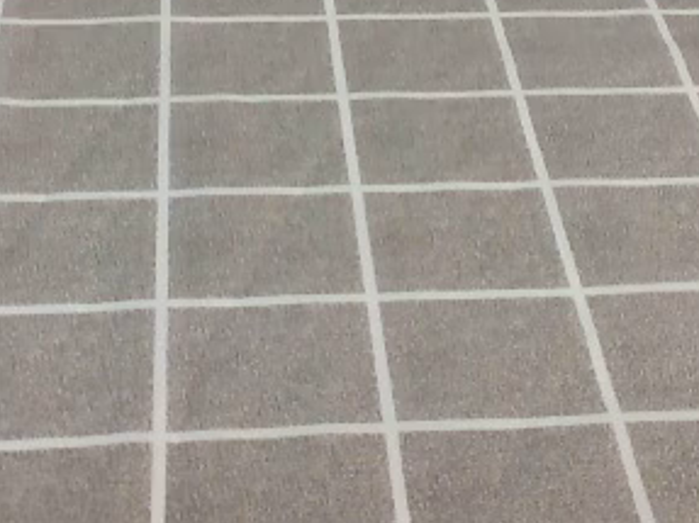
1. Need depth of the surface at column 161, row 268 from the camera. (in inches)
14.3
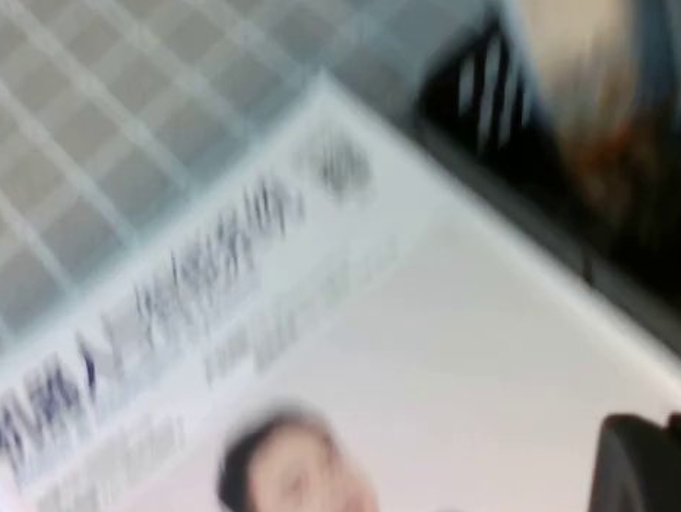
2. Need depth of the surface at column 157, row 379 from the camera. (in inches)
13.8
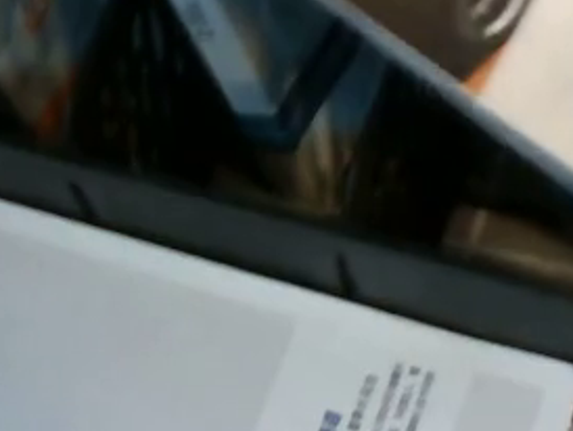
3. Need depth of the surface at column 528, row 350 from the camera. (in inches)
13.7
